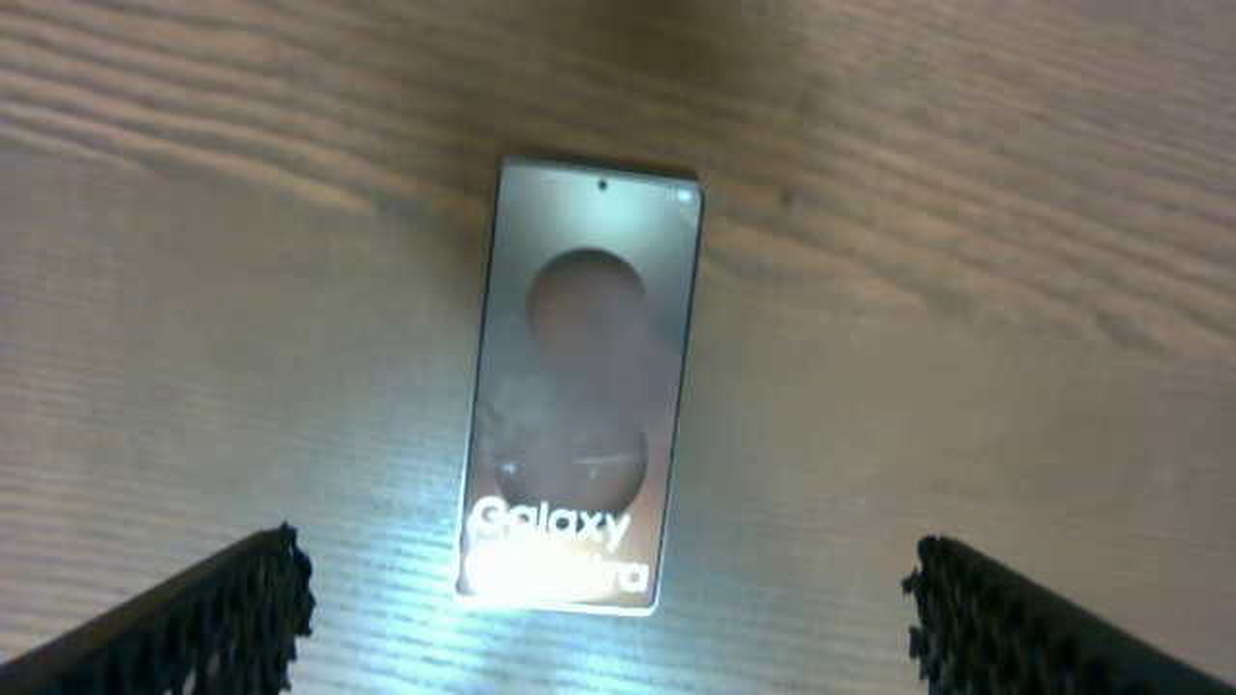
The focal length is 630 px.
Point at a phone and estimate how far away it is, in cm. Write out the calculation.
Position in the image: (593, 251)
Edges: (553, 609), (603, 166)
Size in pixels = √((603 − 553)² + (609 − 166)²) = 446 px
Real size ≈ 16.4 cm
Distance = focal length × real size / size in pixels = 630 × 16.4 / 446 = 23.2 cm
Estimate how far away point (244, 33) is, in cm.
21.8
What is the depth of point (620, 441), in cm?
23.4
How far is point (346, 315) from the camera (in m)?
0.228
